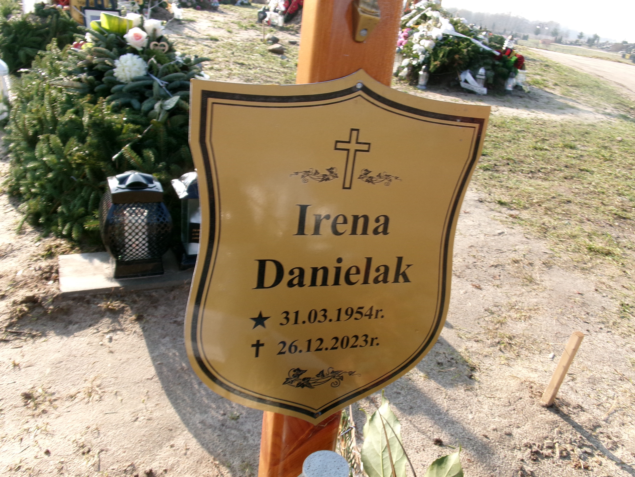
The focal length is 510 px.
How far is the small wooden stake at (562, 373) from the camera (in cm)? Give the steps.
Opposite edges: (579, 331), (544, 406)
Physical span ≈ 21.0 cm
Apparent span = √((579 − 544)² + (406 − 331)²) = 83 px
Depth = focal length × physical span / apparent span = 510 × 21.0 / 83 = 129.0 cm
